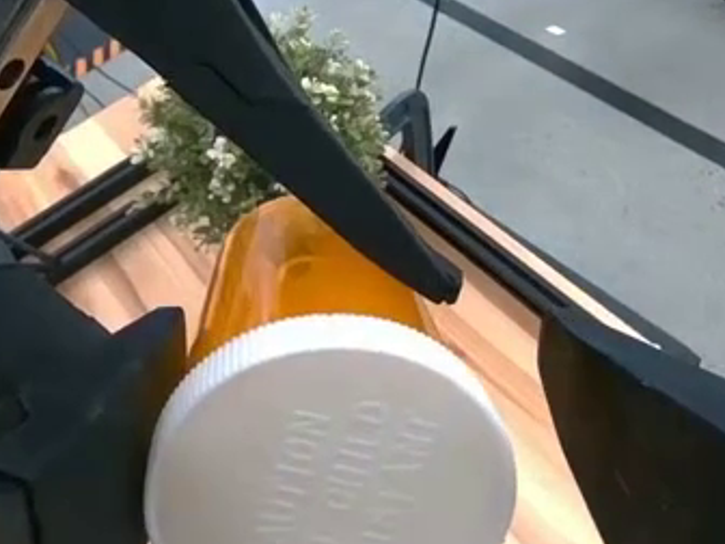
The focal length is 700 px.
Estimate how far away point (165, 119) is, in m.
0.484
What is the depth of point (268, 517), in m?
0.086
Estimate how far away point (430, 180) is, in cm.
62.7
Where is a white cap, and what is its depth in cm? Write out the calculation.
Pixel: (333, 471)
Endpoints: (149, 455), (514, 455)
Span in the image = 514 − 149 = 365 px
Physical span ≈ 4.4 cm
Distance = focal length × physical span ÷ span in the image = 700 × 4.4 ÷ 365 = 8.4 cm
